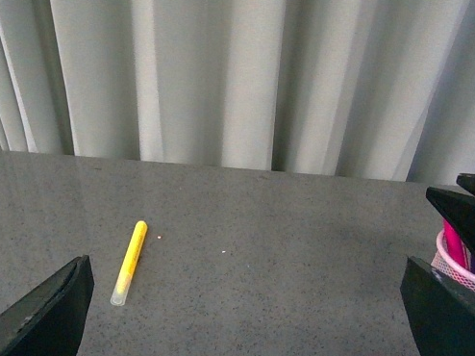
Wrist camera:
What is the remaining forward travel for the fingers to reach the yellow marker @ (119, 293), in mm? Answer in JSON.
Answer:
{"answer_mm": 224}
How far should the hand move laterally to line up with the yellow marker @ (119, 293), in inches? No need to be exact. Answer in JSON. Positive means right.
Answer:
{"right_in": -4}
